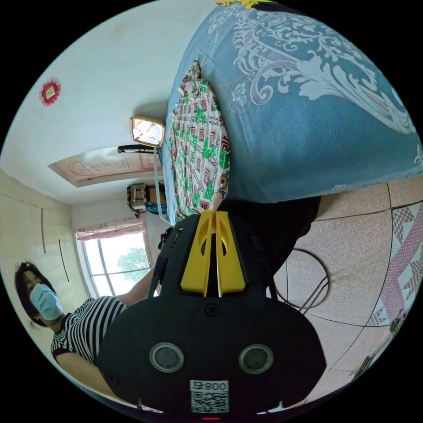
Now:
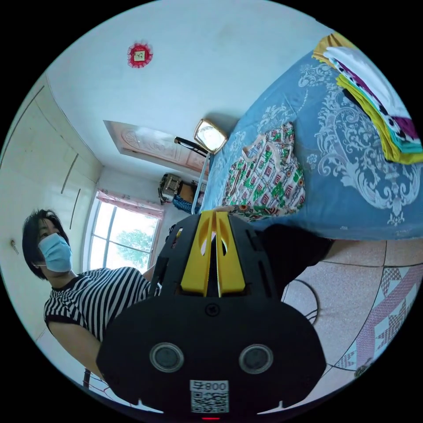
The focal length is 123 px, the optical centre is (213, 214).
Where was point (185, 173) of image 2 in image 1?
[146, 177]
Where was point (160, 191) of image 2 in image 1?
[130, 206]
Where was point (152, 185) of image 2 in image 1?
[122, 202]
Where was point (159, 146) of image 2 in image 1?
[108, 163]
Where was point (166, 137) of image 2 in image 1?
[110, 151]
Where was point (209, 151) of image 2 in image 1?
[154, 146]
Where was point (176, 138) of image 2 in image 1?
[119, 148]
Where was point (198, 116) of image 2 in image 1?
[128, 117]
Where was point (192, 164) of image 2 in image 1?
[147, 165]
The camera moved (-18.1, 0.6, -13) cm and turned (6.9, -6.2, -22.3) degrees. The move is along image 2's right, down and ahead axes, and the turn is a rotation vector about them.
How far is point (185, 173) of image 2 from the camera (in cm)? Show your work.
In image 1: (146, 177)
Lens distortion: too large to triangulate
Depth ≈ 273.2 cm
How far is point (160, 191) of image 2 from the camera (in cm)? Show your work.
In image 1: (130, 206)
Lens distortion: too large to triangulate
Depth ≈ 283.9 cm
